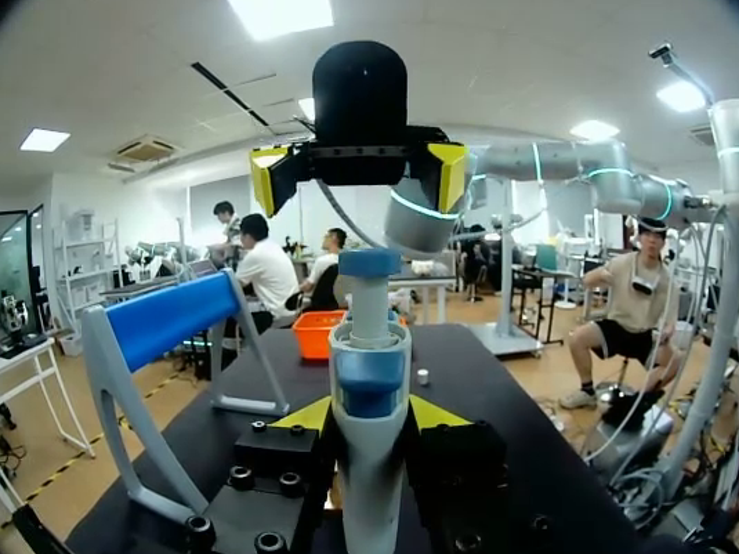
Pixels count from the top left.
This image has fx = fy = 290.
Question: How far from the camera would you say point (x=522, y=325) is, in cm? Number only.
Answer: 305.9

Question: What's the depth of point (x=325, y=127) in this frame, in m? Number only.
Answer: 0.198

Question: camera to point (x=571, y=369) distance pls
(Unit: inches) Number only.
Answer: 75.4

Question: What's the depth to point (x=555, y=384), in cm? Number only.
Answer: 173.5

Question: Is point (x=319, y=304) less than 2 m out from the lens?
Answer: no

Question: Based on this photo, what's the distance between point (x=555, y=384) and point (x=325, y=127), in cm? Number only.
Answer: 226.6

